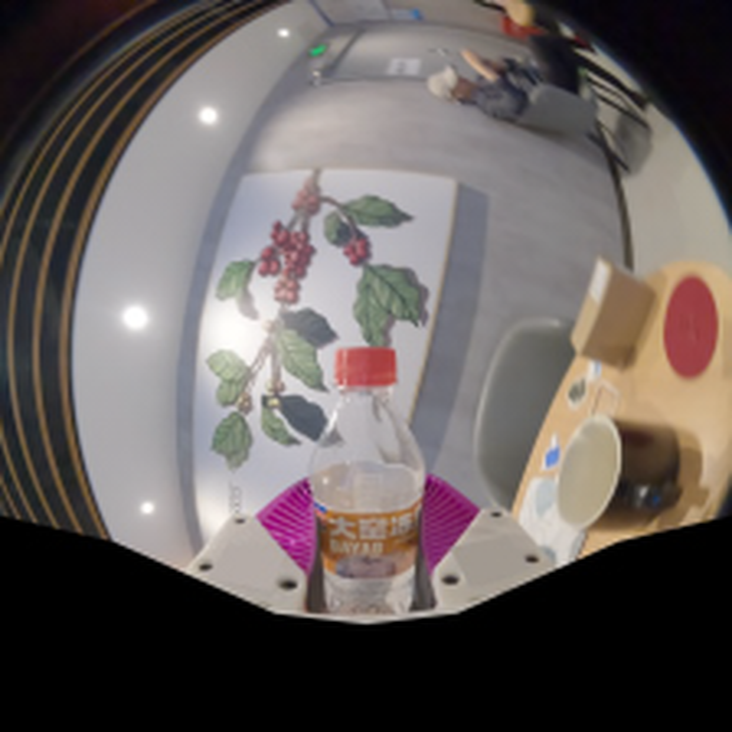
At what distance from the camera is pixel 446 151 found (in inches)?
42.01

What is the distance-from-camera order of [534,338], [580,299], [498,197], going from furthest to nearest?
1. [498,197]
2. [580,299]
3. [534,338]

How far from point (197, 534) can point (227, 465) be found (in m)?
0.91

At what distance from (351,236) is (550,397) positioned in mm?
1045

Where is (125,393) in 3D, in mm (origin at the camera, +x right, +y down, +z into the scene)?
(-1443, 176, 1240)

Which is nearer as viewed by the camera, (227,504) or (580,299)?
(580,299)

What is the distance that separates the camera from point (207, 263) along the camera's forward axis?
1.44 meters

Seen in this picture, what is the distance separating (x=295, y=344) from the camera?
4.142 ft

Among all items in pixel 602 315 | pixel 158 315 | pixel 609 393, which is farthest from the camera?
pixel 158 315

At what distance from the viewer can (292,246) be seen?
1242 millimetres

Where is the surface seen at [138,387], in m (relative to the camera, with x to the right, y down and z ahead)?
(-1.389, 0.140, 1.324)

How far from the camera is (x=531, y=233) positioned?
1.01 meters

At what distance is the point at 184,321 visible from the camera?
4.940 ft

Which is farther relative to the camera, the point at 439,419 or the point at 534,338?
the point at 439,419

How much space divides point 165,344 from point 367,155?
5.242 feet

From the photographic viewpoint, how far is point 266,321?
1.29 meters

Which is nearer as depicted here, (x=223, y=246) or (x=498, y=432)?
(x=498, y=432)

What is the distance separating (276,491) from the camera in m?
1.34

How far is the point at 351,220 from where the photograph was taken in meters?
1.17

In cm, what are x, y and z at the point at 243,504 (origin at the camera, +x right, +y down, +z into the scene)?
(-71.6, 82.1, 141.4)

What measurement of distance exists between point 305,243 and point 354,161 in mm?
516

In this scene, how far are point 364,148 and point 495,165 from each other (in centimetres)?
66.5

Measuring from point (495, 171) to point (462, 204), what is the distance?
28.3cm
